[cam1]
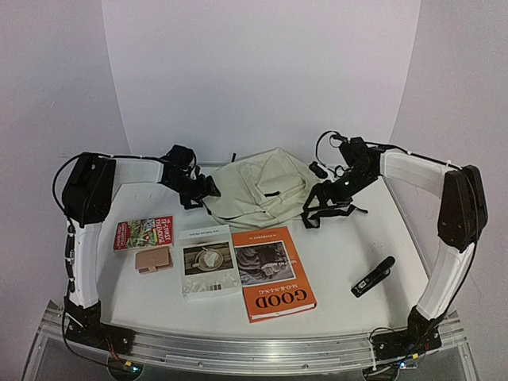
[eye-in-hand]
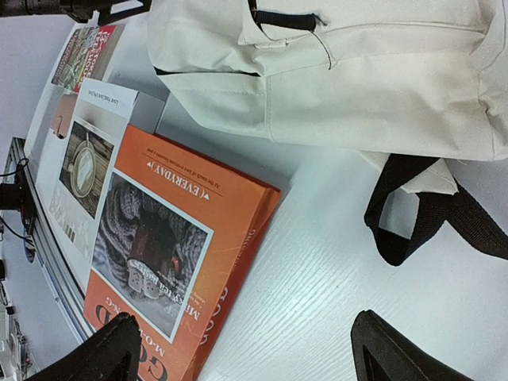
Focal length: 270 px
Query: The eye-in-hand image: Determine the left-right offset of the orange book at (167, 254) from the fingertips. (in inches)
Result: 3.1in left
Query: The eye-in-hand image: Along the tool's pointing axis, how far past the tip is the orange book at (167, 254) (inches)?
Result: 5.2in
